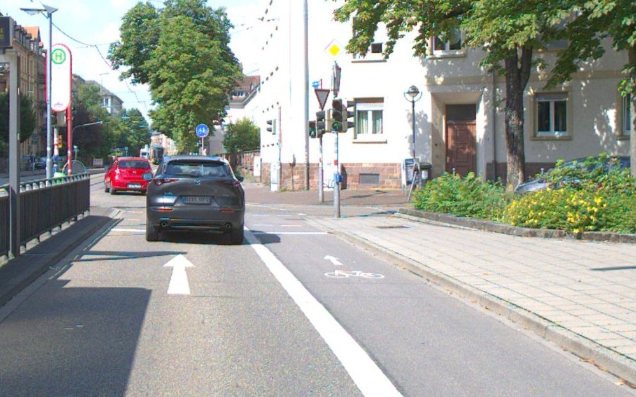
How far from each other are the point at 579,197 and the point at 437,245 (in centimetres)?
267

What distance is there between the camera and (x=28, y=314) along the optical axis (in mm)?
9663

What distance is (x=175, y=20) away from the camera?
74.8m

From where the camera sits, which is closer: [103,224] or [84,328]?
[84,328]

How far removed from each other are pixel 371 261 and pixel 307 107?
2536cm

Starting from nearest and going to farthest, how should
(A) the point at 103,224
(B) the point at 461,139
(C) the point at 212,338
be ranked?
(C) the point at 212,338
(A) the point at 103,224
(B) the point at 461,139

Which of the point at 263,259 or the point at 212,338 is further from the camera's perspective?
the point at 263,259

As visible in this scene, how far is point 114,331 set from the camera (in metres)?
8.84

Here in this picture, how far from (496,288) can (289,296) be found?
2350mm

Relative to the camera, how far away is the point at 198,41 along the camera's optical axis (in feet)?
227

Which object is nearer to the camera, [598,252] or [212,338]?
[212,338]

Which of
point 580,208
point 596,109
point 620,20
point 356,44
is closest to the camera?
point 580,208

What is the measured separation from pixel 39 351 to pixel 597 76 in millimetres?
31892

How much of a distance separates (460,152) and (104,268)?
27520 millimetres

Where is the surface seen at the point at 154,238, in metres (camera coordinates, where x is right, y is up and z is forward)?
(-2.86, -0.67, 17.89)

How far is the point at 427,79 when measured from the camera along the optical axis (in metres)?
39.5

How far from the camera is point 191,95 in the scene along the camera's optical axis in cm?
6799

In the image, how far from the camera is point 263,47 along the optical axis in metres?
50.7

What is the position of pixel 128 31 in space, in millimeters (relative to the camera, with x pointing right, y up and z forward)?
(-14317, 12061, 76516)

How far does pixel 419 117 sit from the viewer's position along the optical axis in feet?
130

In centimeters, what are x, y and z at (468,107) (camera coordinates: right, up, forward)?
(569, 334, 3982)

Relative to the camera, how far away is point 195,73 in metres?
68.7

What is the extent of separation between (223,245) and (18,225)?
5.01 meters
